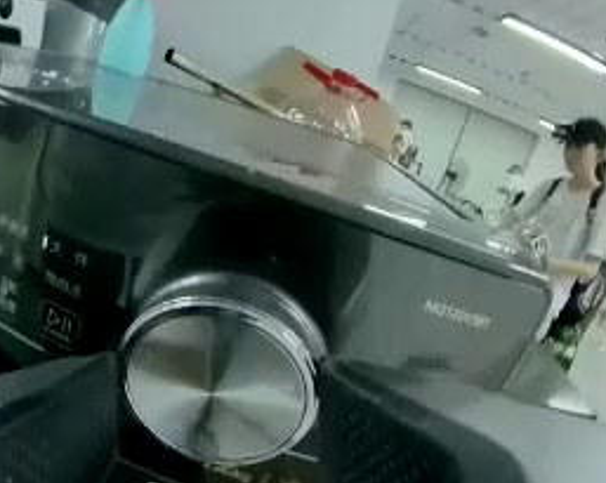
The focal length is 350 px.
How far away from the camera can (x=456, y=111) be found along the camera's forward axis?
22.207 ft

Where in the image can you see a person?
(574, 215)

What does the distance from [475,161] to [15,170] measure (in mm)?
8177

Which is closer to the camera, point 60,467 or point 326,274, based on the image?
point 60,467

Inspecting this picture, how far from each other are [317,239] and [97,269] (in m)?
0.07

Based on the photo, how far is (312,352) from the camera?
0.342 ft

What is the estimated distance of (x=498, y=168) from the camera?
23.848 ft

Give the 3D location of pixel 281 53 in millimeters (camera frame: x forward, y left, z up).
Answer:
(1404, 67, 803)

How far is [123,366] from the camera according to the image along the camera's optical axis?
96mm

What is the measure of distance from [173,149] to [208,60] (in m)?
1.58

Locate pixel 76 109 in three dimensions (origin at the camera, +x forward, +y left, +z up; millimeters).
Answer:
(101, 77, 45)

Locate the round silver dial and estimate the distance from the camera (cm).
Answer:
[220, 378], 9.9 cm

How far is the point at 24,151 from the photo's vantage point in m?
0.10

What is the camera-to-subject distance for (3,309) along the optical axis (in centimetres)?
11.1

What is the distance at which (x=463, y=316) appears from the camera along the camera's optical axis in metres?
0.12

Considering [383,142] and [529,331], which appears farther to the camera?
[383,142]

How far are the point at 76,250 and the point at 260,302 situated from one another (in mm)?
66

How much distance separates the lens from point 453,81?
6.31m

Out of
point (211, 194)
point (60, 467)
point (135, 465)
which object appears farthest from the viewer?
point (135, 465)
